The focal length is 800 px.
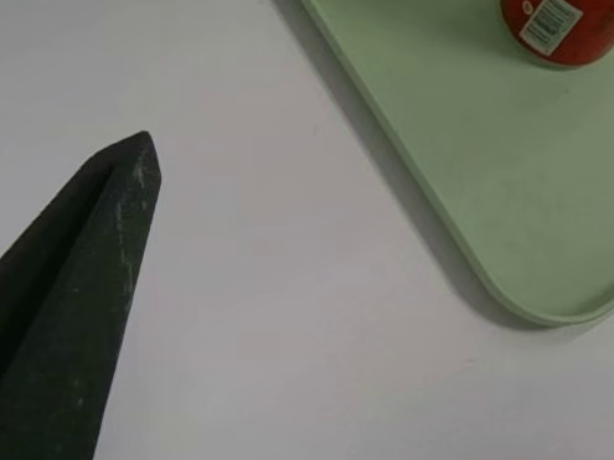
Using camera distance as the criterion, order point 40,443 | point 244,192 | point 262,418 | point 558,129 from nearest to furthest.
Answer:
point 40,443 → point 262,418 → point 244,192 → point 558,129

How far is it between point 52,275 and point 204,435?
0.18m

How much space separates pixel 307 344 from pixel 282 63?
0.374ft

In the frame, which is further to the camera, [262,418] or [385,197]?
[385,197]

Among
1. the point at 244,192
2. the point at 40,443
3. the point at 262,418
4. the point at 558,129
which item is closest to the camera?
the point at 40,443

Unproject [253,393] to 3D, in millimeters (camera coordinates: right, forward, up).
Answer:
(-17, 276, -55)

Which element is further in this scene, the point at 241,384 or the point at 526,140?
the point at 526,140

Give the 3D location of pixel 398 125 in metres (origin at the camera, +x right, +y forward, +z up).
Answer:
(0.037, 0.318, 0.042)

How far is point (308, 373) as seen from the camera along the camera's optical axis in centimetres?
28.1

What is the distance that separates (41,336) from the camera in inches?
3.38

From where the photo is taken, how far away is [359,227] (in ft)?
0.99

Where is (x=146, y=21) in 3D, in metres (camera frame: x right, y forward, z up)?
(-0.062, 0.321, 0.083)

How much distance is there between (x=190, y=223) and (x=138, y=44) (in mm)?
78

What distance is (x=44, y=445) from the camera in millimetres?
85

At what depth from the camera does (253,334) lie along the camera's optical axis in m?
0.28

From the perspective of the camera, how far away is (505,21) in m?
0.34

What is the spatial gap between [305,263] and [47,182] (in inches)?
3.75

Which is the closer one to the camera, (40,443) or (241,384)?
(40,443)

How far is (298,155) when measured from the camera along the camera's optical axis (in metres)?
0.31

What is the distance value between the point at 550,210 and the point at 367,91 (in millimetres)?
87

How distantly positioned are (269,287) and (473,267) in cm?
7.5

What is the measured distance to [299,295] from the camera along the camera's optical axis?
290mm

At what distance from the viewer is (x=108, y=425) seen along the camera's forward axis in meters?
0.27
